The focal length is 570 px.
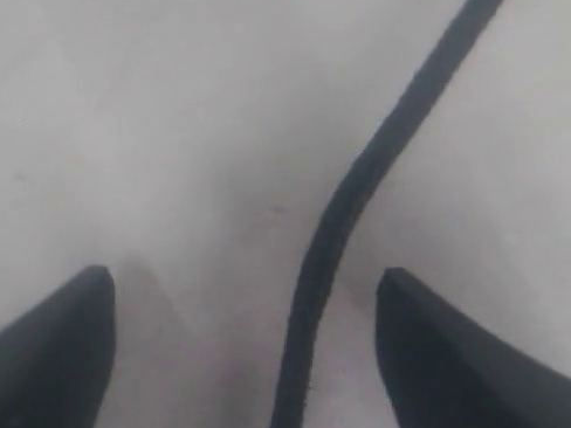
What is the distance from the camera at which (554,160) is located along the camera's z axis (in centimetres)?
14.1

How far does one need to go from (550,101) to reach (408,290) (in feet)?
0.225

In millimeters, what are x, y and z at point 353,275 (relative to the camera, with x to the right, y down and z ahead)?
(17, 15, 144)

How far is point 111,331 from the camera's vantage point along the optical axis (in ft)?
0.381

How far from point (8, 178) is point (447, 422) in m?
0.117

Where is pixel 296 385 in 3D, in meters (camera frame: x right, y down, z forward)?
(0.002, 0.040, 0.141)

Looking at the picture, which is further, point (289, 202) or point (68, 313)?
point (289, 202)

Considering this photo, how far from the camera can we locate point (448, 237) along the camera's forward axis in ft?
0.470

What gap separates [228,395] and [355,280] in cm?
4.2

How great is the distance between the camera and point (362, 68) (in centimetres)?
14.2

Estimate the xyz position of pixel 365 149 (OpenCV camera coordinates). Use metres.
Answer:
(0.019, -0.016, 0.139)

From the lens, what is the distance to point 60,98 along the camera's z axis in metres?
0.145

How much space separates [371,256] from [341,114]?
0.118ft

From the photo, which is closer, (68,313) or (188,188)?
(68,313)

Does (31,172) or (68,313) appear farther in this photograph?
(31,172)

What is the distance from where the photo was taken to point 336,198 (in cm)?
14.0

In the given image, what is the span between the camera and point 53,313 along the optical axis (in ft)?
0.303

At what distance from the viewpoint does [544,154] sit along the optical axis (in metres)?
0.142

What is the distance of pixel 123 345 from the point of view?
0.144 m

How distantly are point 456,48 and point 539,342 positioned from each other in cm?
7.2

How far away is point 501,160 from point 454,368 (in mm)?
73
